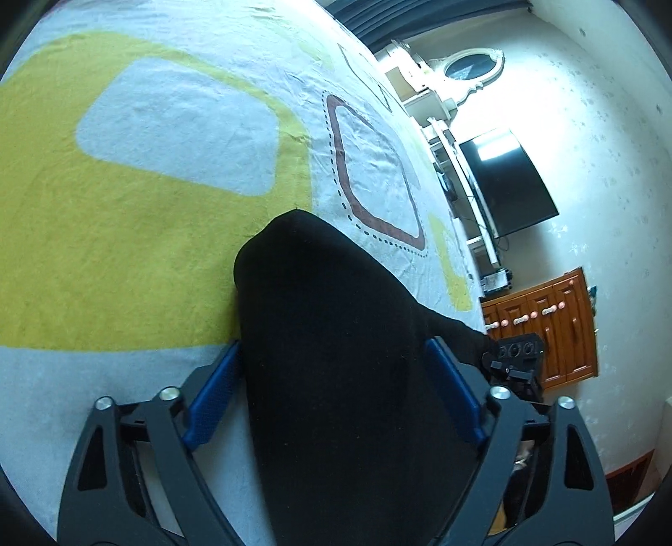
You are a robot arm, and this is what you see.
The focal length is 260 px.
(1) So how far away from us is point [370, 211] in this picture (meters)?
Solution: Close to 0.265 m.
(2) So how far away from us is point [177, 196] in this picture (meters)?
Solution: Close to 0.102 m.
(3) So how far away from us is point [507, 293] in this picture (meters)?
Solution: Close to 1.477 m.
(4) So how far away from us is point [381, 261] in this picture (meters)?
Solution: Close to 0.245 m.
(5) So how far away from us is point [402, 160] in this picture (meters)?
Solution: Close to 0.466 m.
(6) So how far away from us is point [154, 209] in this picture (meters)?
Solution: Close to 0.091 m.
